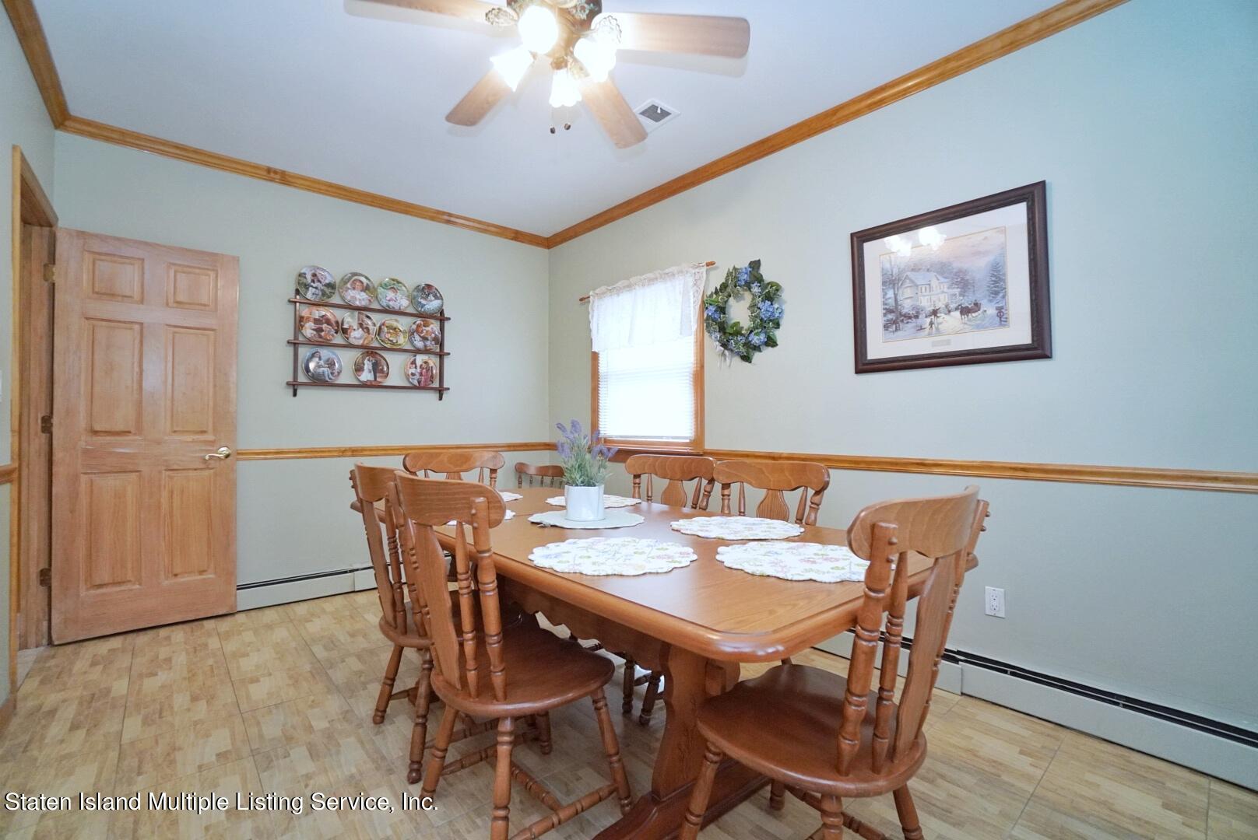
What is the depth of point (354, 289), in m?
3.392
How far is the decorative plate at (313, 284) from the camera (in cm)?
326.1
